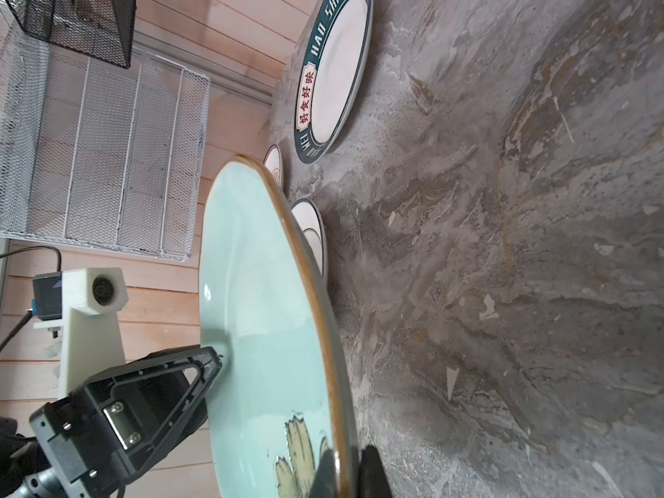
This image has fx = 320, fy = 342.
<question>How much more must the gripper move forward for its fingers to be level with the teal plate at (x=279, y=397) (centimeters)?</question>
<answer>Approximately 5.9 cm.</answer>
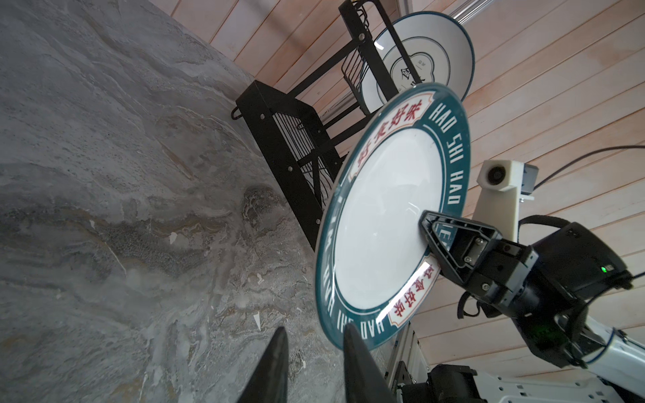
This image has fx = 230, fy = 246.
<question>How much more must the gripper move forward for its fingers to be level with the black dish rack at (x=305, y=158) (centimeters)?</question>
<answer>Approximately 30.7 cm.</answer>
